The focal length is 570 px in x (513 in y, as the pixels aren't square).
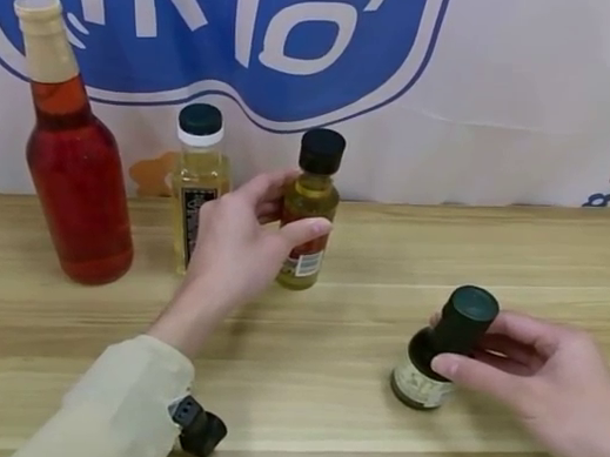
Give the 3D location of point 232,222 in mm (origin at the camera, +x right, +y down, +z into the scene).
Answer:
(-54, -5, 411)

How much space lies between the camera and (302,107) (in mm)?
507

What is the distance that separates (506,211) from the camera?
0.672 metres

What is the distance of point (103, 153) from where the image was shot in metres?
0.427

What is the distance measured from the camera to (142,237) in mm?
577

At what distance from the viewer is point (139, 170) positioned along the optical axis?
0.582 meters

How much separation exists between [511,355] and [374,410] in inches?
4.62

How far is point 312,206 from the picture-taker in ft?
1.526

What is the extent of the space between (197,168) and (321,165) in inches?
3.84

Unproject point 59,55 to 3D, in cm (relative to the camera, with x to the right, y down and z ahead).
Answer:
(-15.7, -12.3, 34.4)

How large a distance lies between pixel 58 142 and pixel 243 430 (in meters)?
0.282

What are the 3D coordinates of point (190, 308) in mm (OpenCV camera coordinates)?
(-79, 61, 385)

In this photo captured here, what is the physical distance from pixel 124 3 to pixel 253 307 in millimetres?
308

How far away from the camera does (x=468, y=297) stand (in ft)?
1.295

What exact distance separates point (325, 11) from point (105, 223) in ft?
0.859

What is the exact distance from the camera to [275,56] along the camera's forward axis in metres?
0.454

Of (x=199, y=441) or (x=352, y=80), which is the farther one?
(x=352, y=80)

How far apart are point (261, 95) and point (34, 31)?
0.212 m

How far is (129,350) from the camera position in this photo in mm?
364
